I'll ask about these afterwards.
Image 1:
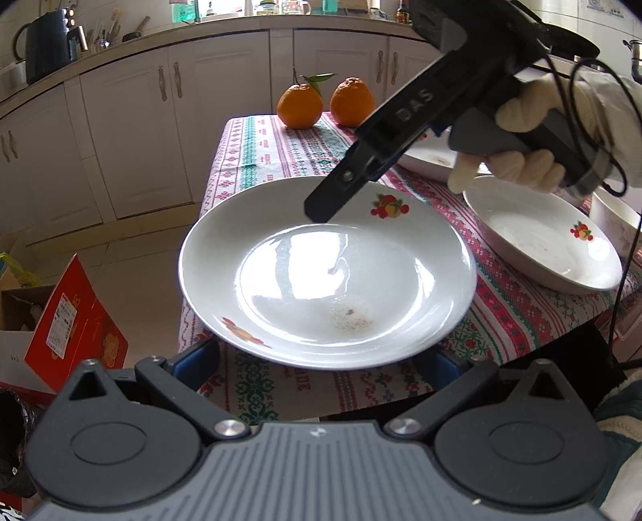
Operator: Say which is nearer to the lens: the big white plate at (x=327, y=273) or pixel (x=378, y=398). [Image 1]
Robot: pixel (x=378, y=398)
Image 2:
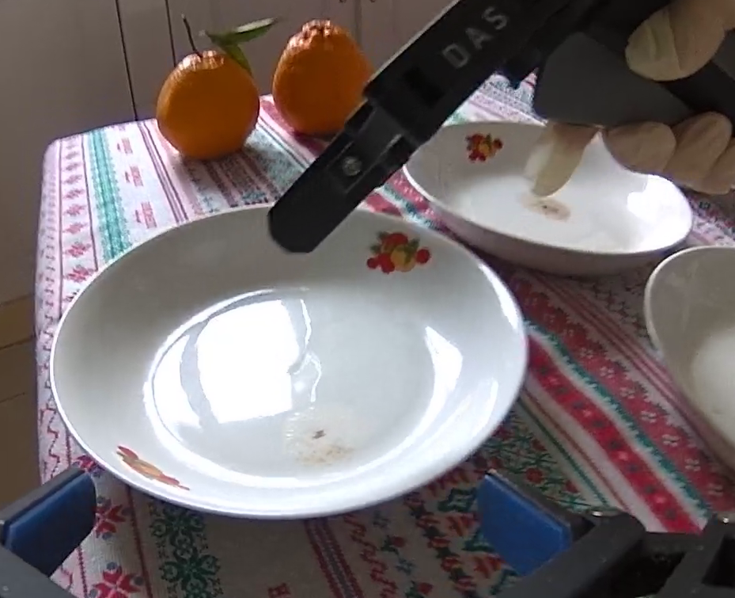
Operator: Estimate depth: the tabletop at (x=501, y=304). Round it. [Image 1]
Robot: roughly 18 centimetres
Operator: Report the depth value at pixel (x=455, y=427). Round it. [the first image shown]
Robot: roughly 5 centimetres
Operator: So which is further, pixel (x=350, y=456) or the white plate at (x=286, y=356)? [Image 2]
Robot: the white plate at (x=286, y=356)
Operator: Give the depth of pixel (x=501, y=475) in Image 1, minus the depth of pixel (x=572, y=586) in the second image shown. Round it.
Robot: -3 centimetres
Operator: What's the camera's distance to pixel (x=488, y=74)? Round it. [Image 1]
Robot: roughly 12 centimetres
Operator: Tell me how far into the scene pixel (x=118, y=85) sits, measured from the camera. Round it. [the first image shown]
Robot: roughly 76 centimetres
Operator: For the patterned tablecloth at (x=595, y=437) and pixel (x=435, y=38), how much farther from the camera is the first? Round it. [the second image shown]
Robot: roughly 7 centimetres
